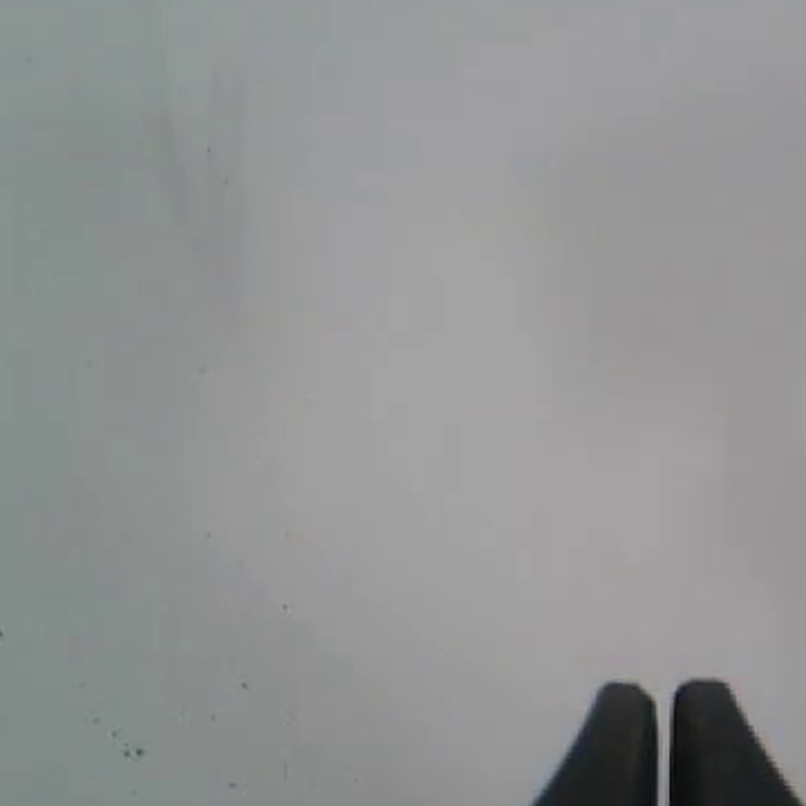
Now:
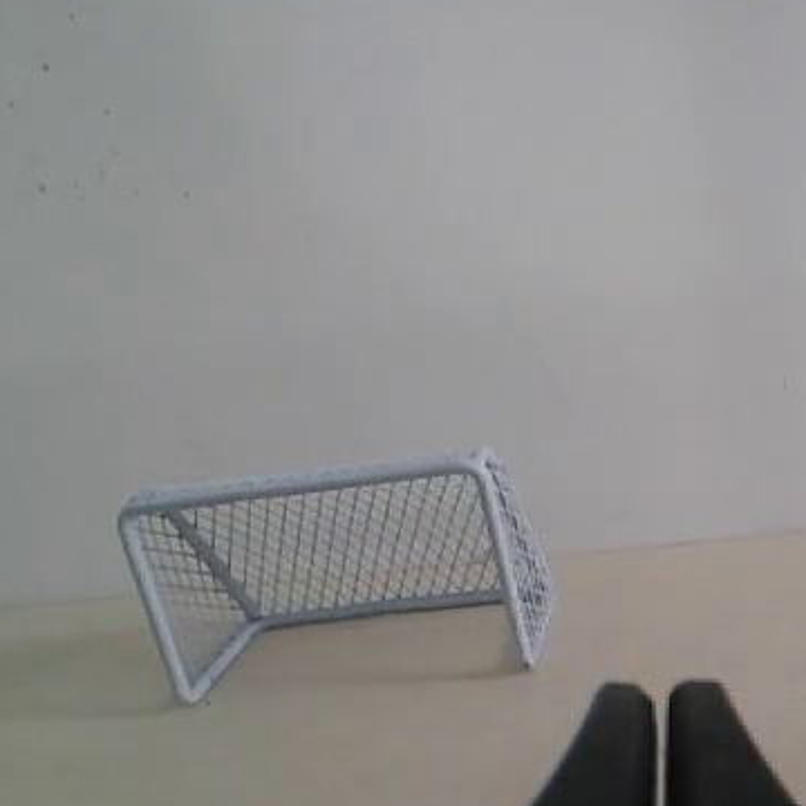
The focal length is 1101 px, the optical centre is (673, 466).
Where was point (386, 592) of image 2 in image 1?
out of view
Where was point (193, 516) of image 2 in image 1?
out of view
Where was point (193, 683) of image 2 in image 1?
out of view
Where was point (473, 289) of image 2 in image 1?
out of view
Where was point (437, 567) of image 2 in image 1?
out of view
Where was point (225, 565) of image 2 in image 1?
out of view
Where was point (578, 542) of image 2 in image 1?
out of view
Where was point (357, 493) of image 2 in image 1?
out of view
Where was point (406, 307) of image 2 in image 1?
out of view
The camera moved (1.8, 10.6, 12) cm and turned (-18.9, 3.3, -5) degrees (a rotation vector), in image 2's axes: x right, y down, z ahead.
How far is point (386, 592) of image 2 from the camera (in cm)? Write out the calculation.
Match in image 1: out of view, so can't triangulate
Depth: about 73.6 cm
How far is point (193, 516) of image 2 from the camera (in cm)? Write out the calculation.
Match in image 1: out of view, so can't triangulate
Depth: about 65.9 cm
